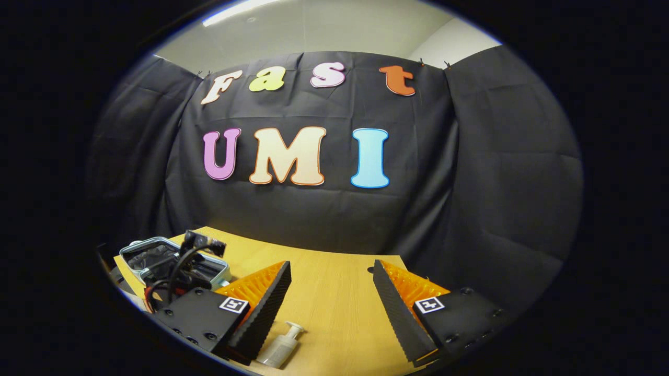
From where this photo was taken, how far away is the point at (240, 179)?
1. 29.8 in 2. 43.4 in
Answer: 1.
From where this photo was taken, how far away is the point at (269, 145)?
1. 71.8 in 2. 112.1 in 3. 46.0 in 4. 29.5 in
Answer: 4.
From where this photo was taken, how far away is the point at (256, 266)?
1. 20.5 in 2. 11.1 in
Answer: 1.
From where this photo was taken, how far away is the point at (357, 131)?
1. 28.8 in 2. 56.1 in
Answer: 1.
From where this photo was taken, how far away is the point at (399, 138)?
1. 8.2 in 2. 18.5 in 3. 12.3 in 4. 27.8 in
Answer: 4.
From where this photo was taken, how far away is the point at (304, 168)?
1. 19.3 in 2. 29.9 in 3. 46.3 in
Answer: 2.
